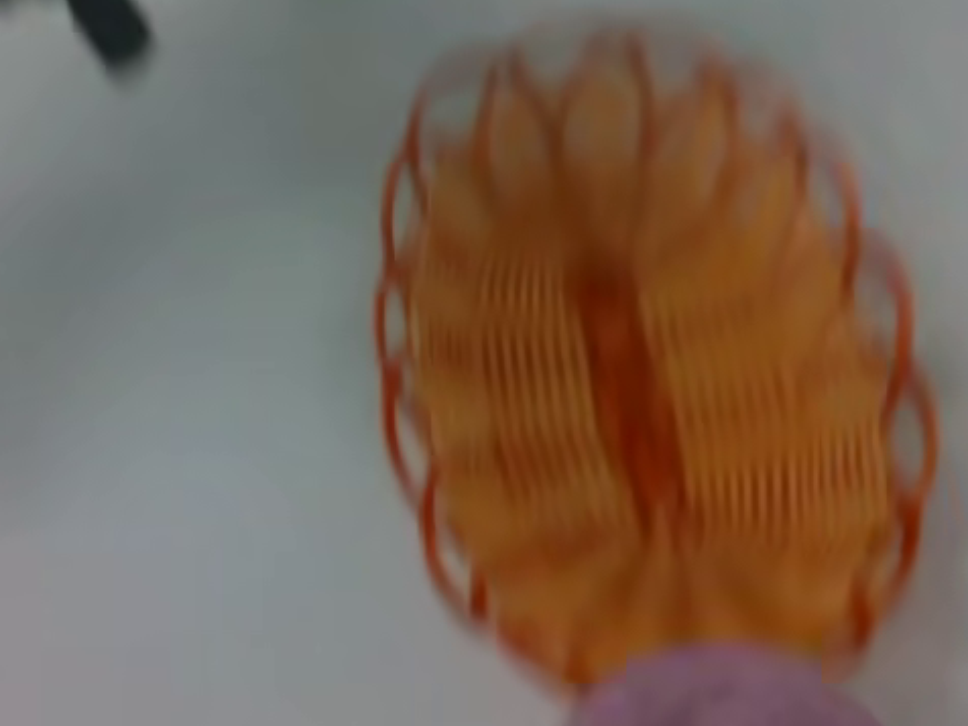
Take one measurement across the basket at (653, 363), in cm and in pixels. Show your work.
Real size ≈ 13.9 cm
Edge pixels: (381, 378), (912, 336)
Size in pixels = sqrt((912 - 381)^2 + (378 - 336)^2) = 533 px
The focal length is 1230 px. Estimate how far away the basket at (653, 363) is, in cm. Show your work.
Depth = focal length * real size / size in pixels = 1230 * 13.9 / 533 = 32.1 cm
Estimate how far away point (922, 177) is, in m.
0.34
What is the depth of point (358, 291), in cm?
35.1
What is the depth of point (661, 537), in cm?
30.1
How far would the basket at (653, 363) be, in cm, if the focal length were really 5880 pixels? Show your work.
Depth = focal length * real size / size in pixels = 5880 * 13.9 / 533 = 153.3 cm
